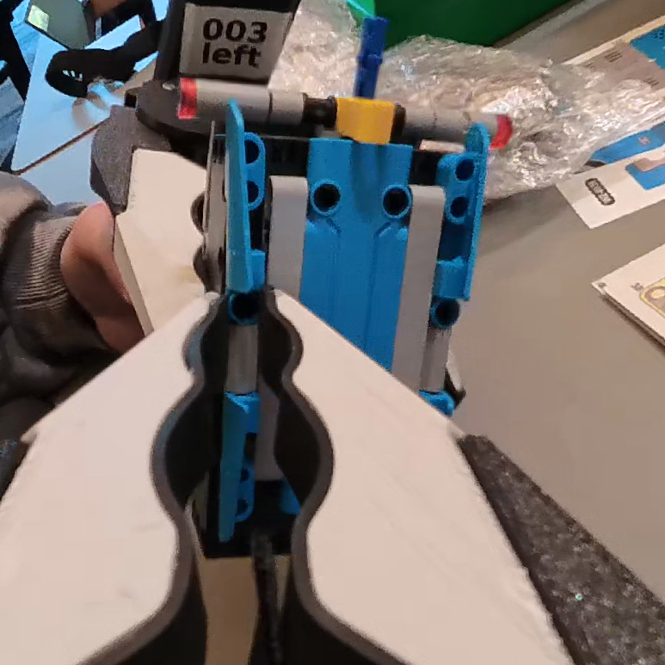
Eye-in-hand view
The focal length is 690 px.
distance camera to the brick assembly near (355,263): 6.1 inches
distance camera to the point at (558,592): 3.0 inches
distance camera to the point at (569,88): 12.5 inches
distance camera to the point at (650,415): 9.2 inches
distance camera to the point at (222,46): 10.4 inches
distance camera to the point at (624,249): 11.3 inches
